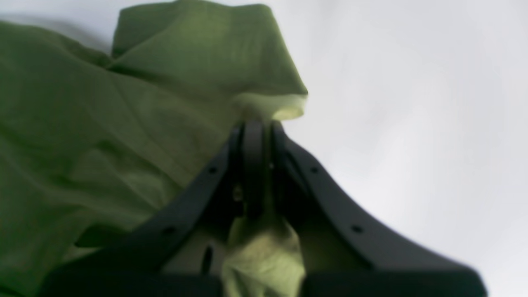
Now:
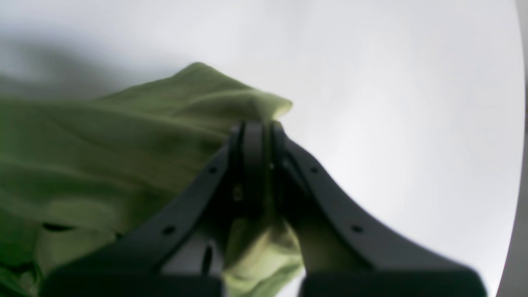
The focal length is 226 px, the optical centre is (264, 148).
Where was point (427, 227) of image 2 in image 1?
[508, 277]
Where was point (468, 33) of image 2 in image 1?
out of view
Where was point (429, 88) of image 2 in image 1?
[522, 102]
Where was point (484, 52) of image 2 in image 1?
out of view
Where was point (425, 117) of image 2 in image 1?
[515, 140]
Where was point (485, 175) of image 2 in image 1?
out of view
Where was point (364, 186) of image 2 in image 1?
[432, 221]
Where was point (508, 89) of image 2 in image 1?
out of view
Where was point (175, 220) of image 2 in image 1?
on the gripper
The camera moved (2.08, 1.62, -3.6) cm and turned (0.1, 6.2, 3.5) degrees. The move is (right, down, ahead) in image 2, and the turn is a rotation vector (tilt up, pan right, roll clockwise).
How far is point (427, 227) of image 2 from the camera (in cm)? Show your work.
In image 1: (508, 277)
Lens distortion: too large to triangulate
Estimated depth ≈ 27.9 cm
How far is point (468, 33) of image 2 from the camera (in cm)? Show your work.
In image 1: out of view, so can't triangulate
Estimated depth ≈ 29.0 cm
